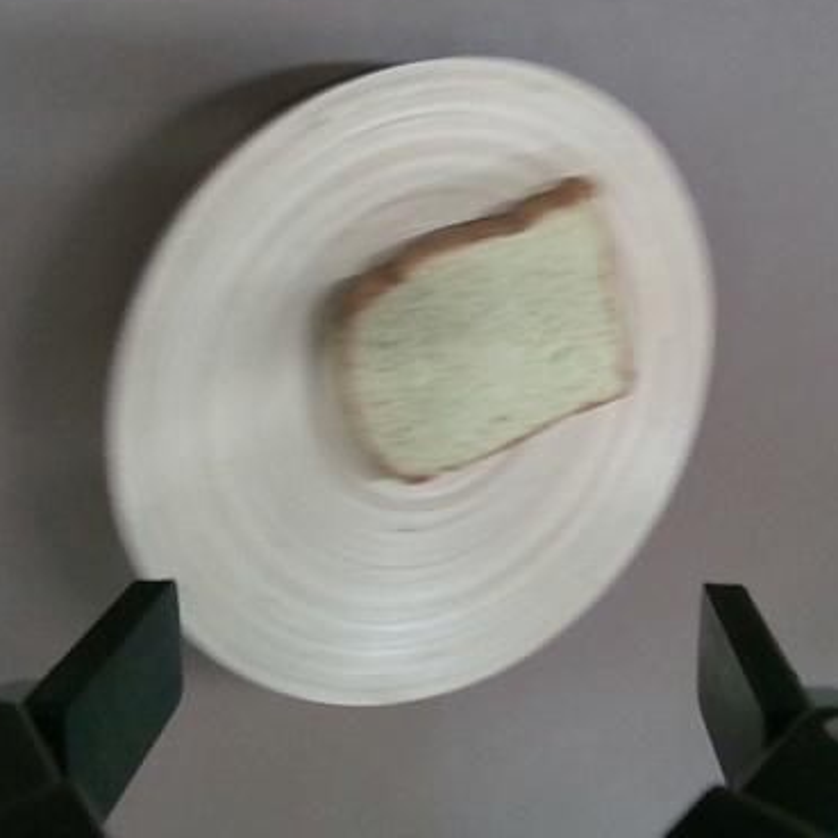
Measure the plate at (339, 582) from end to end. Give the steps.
Physical span ≈ 30.2 cm
Endpoints: (259, 680), (562, 73)
Apparent span = √((562 - 259)² + (680 - 73)²) = 678 px
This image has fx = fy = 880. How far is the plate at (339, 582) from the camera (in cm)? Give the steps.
Depth = focal length × physical span / apparent span = 880 × 30.2 / 678 = 39.2 cm
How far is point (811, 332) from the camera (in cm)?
59.3
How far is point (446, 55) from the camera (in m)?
0.407
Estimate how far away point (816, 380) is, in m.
0.606
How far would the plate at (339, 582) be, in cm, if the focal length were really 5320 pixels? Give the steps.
Depth = focal length × physical span / apparent span = 5320 × 30.2 / 678 = 237.0 cm
